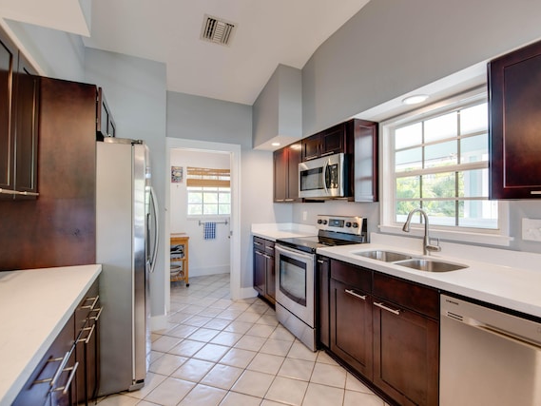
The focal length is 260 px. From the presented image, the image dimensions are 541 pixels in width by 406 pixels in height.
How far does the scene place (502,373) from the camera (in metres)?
1.10

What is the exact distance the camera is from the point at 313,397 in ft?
5.93

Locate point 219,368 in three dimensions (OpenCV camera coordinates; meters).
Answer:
(-0.42, 1.36, 2.19)

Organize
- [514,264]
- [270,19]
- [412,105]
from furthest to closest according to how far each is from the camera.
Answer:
[270,19], [412,105], [514,264]

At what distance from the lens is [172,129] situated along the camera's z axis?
341 centimetres

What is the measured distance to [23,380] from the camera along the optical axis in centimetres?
73

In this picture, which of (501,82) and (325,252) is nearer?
(501,82)

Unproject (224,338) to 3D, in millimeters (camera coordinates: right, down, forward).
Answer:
(-450, 1359, 2663)

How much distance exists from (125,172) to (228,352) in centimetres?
177

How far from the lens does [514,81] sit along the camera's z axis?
49.8 inches

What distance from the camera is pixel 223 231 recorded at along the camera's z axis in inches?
207

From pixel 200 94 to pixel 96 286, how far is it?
2653 millimetres

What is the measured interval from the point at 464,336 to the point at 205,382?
5.81 ft

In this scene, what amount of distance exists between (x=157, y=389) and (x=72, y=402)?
2.74 ft

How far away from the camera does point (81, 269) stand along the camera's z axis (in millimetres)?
1706

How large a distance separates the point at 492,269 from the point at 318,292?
128 cm

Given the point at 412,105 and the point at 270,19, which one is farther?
the point at 270,19

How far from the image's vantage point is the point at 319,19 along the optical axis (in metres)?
2.55

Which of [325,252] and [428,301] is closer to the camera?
[428,301]

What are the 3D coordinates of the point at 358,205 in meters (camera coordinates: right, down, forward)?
(0.95, 0.03, 2.77)

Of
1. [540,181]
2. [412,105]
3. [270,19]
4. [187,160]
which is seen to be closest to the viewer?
[540,181]

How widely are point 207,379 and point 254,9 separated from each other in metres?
3.11

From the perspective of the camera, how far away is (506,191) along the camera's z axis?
4.30 ft
